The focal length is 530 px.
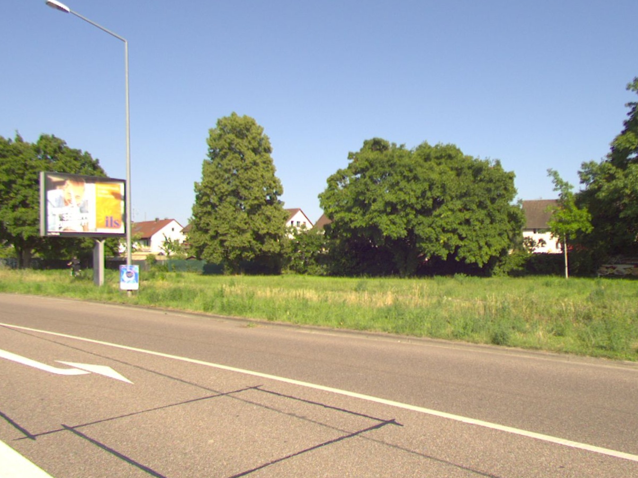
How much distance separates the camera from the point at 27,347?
9.67 m

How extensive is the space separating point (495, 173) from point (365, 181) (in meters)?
9.18

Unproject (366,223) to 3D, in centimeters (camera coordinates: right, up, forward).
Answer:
(343, 104, 3727)

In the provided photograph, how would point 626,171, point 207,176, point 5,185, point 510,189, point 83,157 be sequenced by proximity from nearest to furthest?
point 626,171 < point 510,189 < point 207,176 < point 5,185 < point 83,157

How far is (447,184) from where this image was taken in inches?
1371

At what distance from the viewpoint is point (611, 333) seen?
918 centimetres

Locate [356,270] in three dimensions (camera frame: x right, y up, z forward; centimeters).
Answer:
(374, -306, 5139)

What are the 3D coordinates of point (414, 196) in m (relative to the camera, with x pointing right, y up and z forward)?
(6.31, 2.70, 34.42)

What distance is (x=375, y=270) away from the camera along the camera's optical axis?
49.4m

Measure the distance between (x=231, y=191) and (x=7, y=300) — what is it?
27461mm

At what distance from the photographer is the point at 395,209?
129 feet

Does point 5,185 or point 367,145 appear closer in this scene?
point 367,145

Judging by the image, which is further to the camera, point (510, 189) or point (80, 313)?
point (510, 189)

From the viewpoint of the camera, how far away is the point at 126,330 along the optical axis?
12322 mm

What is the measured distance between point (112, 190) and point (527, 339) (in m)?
22.6

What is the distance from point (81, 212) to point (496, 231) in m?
25.8

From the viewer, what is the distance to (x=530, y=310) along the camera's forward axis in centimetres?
1181

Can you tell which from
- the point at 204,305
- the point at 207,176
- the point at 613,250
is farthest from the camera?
the point at 207,176

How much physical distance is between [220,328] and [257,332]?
1.37 meters

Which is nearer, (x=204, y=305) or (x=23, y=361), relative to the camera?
(x=23, y=361)

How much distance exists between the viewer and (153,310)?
1662 centimetres

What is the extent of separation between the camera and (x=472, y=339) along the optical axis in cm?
923

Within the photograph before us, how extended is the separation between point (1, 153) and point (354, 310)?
54.6 meters
